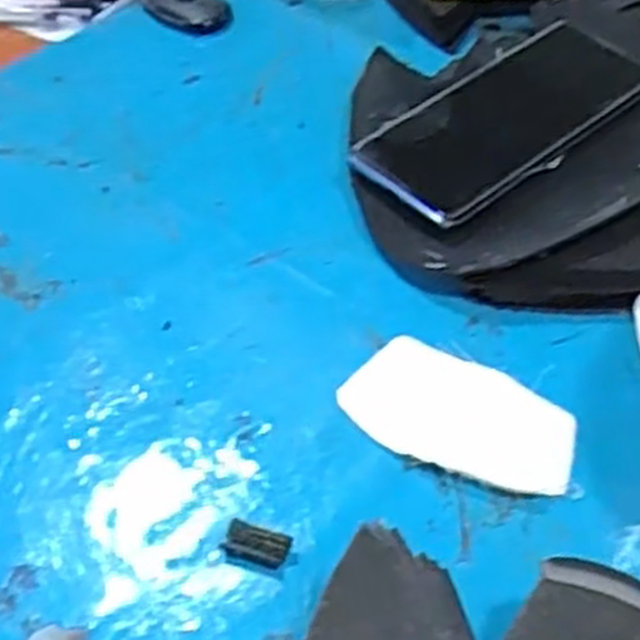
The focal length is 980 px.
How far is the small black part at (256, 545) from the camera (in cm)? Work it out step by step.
Edges: (224, 536), (289, 557)
Real span: about 2.6 cm
Span in the image = sqrt((289 - 224)^2 + (557 - 536)^2) = 68 px
Distance from the camera = focal length * real span / span in the image = 980 * 2.6 / 68 = 37.5 cm
